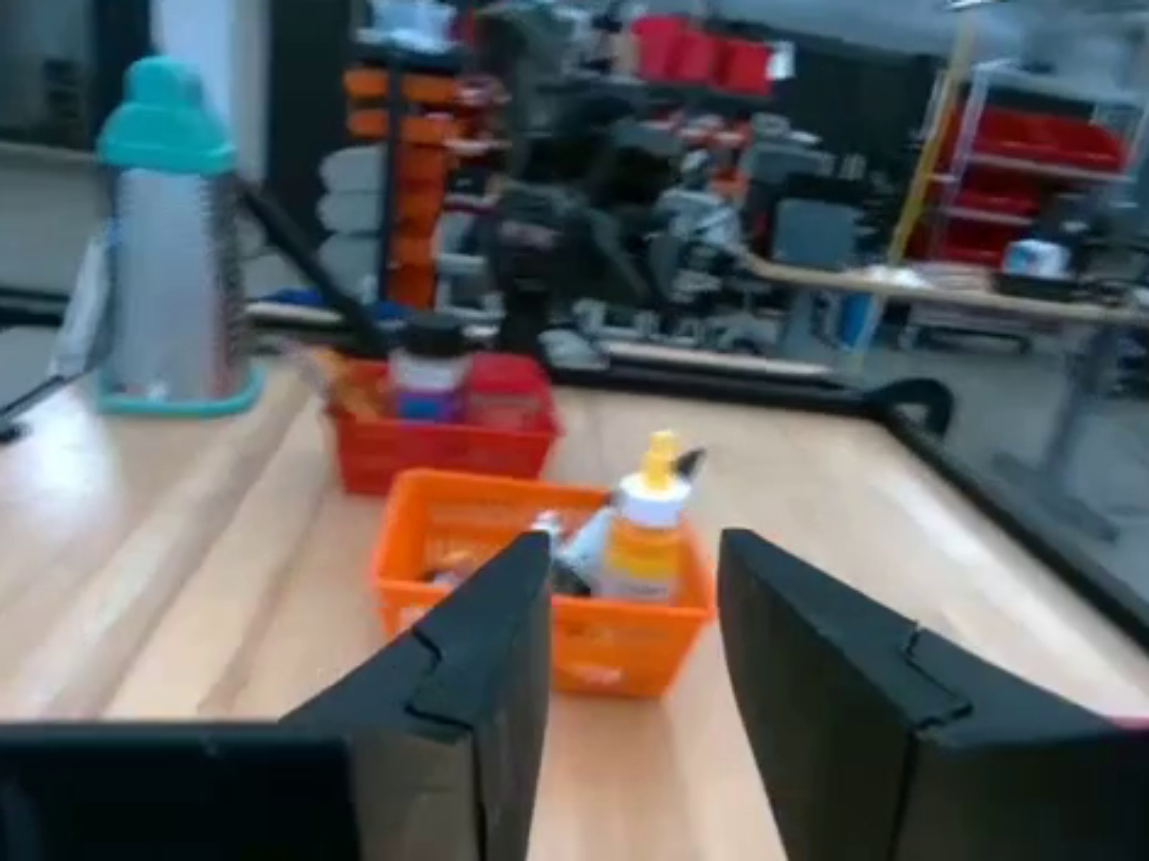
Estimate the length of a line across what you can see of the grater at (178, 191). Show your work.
Physical span ~ 23.4 cm
Edge pixels: (178, 62), (178, 413)
Span in the image = 413 - 62 = 351 px
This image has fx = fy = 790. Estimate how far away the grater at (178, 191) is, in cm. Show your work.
Distance = focal length * physical span / span in the image = 790 * 23.4 / 351 = 52.7 cm
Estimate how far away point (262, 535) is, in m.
0.39
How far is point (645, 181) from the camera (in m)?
0.52
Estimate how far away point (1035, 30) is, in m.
3.62
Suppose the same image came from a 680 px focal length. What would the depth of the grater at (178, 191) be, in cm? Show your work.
Distance = focal length * physical span / span in the image = 680 * 23.4 / 351 = 45.3 cm
